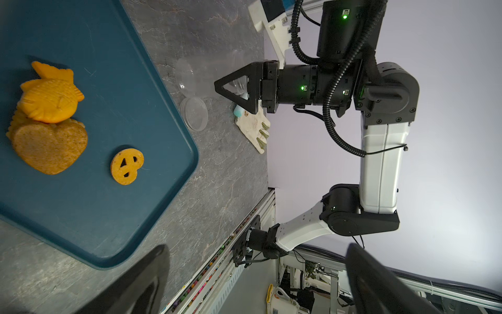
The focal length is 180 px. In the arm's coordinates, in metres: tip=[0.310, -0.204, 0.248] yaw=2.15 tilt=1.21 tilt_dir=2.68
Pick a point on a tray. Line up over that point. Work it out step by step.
Tray: pixel (95, 217)
Spot straight below the gripper: (58, 209)
Offset right in the picture ≈ 0.032 m
Offset up in the picture ≈ -0.017 m
Picture right, in the arm's axes = (cos(yaw), sin(yaw)) = (cos(2.15), sin(2.15)) = (-0.547, 0.837)
Picture up, in the arm's axes = (-sin(yaw), cos(yaw)) = (-0.837, -0.547)
Move = offset right × picture right + offset up × picture up = 0.032 × (-0.547, 0.837) + (-0.017) × (-0.837, -0.547) = (-0.003, 0.036) m
New position = tip + move = (0.310, -0.204) + (-0.003, 0.036) = (0.307, -0.168) m
Length of the move = √((-0.003)² + 0.036²) = 0.036 m
Lined up to begin with (within 0.02 m)? 0.036 ≥ 0.02, so no
